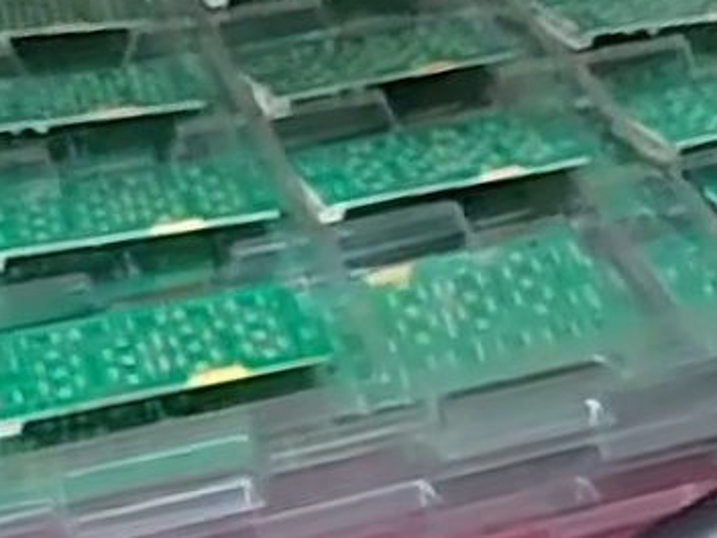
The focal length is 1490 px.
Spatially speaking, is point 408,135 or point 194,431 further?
point 408,135

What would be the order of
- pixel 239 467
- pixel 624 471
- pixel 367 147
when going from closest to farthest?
pixel 239 467 → pixel 624 471 → pixel 367 147

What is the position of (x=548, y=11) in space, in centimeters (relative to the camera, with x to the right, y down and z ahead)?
(7.3, -9.9, 57.5)

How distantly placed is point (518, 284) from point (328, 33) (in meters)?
0.153

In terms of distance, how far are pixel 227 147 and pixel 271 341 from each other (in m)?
0.101

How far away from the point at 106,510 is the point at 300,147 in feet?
0.554

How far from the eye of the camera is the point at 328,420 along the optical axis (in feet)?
1.367

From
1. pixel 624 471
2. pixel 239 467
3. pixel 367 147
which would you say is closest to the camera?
pixel 239 467

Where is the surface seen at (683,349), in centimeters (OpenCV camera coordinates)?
(9.8, 2.4, 45.3)

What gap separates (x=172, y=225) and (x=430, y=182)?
8.4cm

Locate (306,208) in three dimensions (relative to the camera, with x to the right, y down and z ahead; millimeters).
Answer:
(-16, -19, 470)

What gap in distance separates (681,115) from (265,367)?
7.53 inches

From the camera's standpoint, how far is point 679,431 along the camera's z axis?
44.4 centimetres

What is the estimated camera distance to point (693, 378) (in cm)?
44.8

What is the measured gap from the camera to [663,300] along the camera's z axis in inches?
18.41

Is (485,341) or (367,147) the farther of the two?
(367,147)

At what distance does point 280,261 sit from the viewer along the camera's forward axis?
0.458m

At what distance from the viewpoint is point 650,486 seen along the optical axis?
44.4cm

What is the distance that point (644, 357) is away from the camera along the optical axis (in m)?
0.453

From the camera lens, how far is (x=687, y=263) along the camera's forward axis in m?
0.475

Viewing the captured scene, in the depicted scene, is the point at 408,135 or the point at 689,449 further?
the point at 408,135

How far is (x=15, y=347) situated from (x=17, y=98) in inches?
5.25

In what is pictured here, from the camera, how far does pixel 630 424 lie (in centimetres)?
44.7
